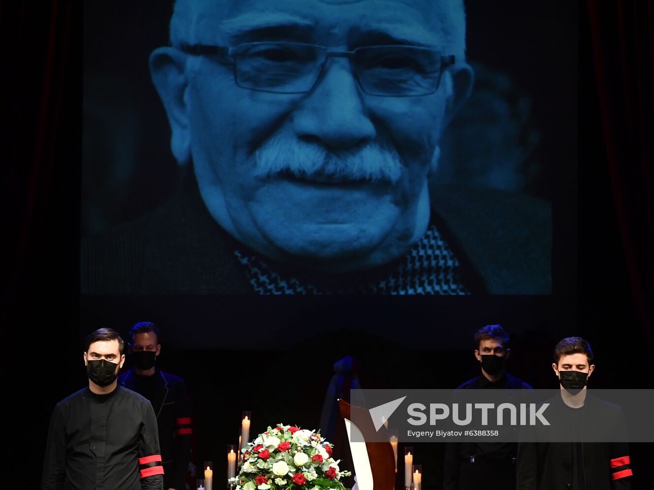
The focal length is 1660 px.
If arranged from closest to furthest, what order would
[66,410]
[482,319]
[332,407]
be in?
[66,410]
[332,407]
[482,319]

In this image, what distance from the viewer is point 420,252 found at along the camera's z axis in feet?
37.7

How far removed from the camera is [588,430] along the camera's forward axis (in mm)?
6629

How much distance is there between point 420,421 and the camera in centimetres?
1123

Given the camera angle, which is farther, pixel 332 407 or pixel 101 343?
pixel 332 407

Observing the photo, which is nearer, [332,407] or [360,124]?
[332,407]

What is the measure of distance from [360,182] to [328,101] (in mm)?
602

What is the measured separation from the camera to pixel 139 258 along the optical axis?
1148cm

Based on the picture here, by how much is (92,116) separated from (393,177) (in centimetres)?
213

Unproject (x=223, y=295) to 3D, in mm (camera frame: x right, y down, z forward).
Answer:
(-709, 350, 11453)

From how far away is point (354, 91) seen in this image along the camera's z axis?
11508 millimetres

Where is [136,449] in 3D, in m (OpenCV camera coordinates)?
(-0.76, 0.82, 6.64)

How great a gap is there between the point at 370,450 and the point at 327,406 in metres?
3.42

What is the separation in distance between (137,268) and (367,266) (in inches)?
62.5

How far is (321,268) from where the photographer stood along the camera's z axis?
11.5m

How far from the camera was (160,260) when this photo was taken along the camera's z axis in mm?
11477

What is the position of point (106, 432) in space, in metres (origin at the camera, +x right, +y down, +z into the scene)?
(-0.86, 0.74, 6.52)

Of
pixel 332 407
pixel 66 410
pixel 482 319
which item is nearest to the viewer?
pixel 66 410

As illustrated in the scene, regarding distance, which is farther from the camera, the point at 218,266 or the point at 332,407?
the point at 218,266

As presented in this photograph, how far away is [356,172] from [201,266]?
1.26 metres

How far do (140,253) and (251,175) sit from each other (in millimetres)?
943

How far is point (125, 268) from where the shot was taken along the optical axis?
451 inches

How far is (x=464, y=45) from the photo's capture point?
11601 millimetres
